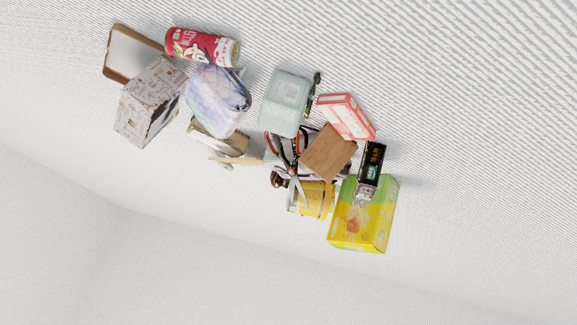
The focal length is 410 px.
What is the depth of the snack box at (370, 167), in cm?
98.6
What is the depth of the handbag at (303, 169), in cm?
109.6
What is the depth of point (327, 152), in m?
0.959
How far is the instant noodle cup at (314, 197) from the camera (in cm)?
119.5
